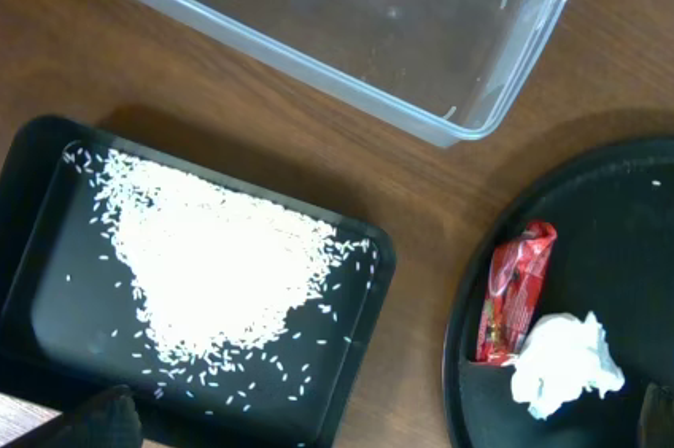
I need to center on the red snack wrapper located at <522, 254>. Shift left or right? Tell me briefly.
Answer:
Confirmed: right.
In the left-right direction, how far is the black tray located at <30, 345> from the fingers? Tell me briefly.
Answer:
Probably 26.4 cm to the left.
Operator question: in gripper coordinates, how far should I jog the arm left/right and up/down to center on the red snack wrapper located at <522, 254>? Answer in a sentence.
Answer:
The gripper should go 9.3 cm to the right and 10.9 cm down.
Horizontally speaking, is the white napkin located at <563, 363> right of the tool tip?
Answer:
yes
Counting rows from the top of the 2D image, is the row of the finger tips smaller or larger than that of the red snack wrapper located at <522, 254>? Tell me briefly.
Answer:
The row number is larger for the finger tips.
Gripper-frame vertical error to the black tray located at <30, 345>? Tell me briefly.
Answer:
Move 16.7 cm down.
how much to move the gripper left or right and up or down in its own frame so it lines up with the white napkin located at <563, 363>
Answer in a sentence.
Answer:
It's 12.2 cm to the right and 17.8 cm down in the gripper's frame.
